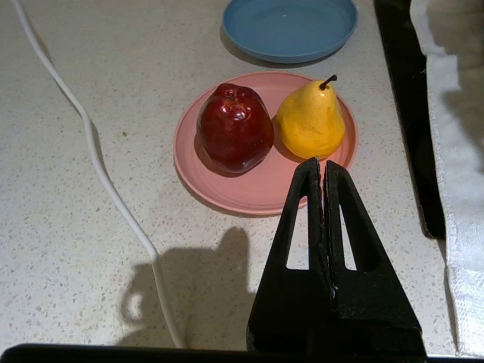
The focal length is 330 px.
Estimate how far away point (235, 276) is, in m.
0.304
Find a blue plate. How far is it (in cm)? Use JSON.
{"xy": [290, 25], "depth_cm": 50.8}
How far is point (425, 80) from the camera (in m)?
0.432
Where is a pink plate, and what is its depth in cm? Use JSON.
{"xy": [259, 193], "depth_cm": 34.4}
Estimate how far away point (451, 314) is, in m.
0.282
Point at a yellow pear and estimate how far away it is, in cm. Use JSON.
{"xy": [310, 121], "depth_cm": 31.5}
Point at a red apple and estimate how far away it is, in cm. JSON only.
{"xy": [234, 127], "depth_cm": 29.9}
